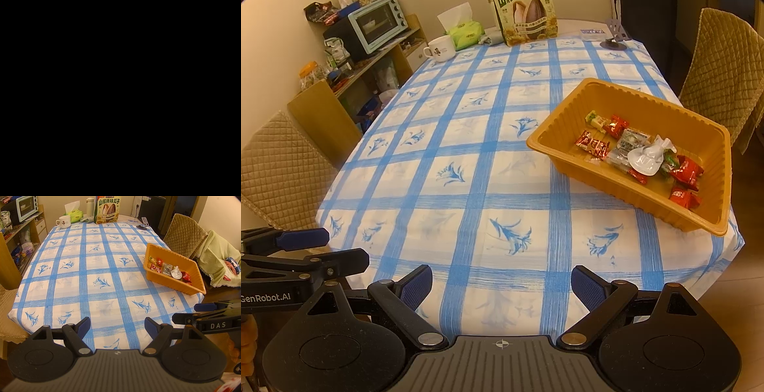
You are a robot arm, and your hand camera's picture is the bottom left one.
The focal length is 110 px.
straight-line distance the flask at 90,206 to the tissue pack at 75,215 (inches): 7.2
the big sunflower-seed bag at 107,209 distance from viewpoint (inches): 25.8
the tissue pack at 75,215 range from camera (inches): 27.2
